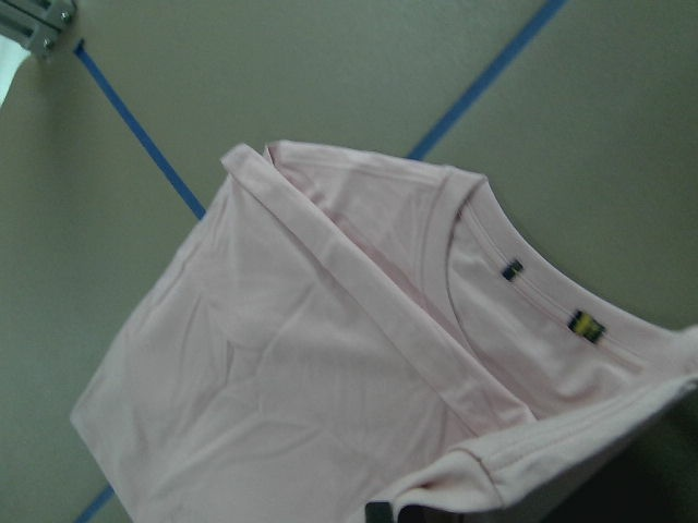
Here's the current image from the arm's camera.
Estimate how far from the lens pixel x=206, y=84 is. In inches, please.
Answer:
16.7
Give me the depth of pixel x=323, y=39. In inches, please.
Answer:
14.9
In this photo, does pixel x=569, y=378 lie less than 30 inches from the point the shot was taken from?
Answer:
Yes.
